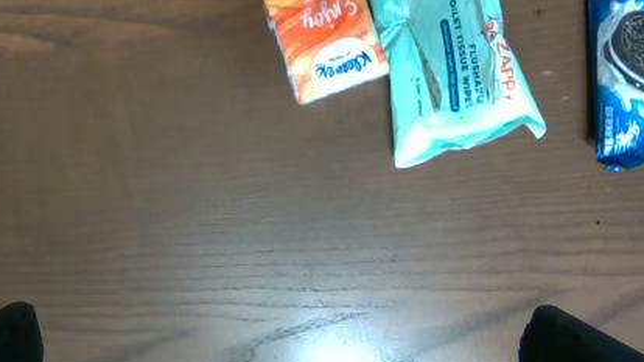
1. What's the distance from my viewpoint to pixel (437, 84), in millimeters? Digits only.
267
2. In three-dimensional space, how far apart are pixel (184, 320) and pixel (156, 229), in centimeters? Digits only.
5.9
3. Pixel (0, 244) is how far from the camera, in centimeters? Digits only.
30.3
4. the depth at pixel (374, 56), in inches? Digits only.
10.6
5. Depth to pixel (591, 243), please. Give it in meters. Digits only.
0.313
